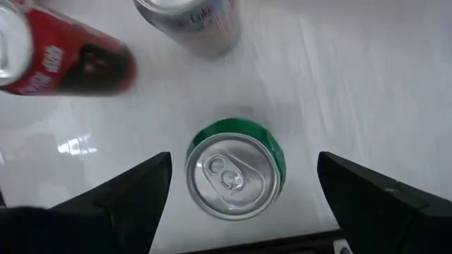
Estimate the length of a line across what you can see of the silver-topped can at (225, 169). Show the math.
Physical size: about 6.5 cm
Edges: (186, 169), (284, 169)
Size in the image = 284 - 186 = 98 px
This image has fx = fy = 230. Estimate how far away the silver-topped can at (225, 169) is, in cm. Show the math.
Depth = focal length * physical size / size in the image = 230 * 6.5 / 98 = 15.3 cm
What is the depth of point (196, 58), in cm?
24.6
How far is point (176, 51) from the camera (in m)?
0.248
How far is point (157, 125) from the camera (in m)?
0.260
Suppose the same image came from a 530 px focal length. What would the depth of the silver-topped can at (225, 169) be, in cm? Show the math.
Depth = focal length * physical size / size in the image = 530 * 6.5 / 98 = 35.2 cm
